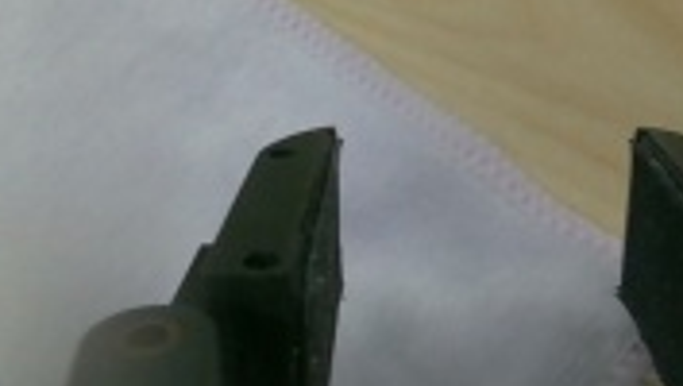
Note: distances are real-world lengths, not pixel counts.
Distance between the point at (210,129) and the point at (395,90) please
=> 3 cm
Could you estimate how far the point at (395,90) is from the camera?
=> 14 cm
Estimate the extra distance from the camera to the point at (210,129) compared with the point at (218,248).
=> 7 cm
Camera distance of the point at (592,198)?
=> 13 cm
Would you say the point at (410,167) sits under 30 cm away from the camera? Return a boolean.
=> true
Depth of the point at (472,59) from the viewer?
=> 14 cm
